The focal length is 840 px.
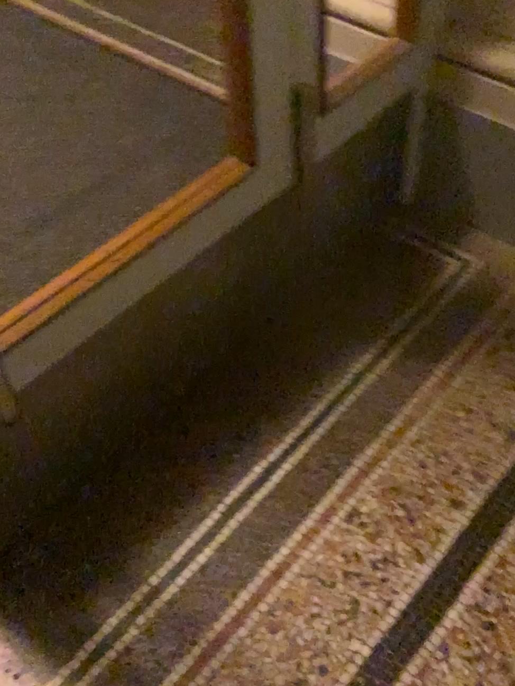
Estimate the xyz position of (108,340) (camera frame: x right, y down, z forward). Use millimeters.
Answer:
(-237, -5, 1348)

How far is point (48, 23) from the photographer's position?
2575 mm

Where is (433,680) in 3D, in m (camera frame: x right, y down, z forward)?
(0.26, 0.50, 1.29)

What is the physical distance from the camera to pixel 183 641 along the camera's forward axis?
134cm

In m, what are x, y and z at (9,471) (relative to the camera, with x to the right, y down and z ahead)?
(-0.39, 0.20, 1.34)

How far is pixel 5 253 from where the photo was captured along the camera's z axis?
1.91 meters

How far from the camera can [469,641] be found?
51.9 inches

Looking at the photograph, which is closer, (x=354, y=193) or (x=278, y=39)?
(x=278, y=39)

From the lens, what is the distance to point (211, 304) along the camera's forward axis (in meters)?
1.52

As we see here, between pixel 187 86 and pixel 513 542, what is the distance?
4.92 feet

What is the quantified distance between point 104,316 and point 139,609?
0.47 m

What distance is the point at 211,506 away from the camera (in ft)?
4.88

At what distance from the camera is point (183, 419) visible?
160 cm

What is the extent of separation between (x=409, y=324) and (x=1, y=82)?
142 centimetres

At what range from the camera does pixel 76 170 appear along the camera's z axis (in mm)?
2090

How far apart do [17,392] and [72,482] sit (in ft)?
1.03

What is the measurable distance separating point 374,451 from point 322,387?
0.17 m

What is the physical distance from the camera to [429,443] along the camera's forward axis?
1546 millimetres

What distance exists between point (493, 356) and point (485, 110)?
50cm

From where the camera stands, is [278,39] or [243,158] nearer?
[278,39]
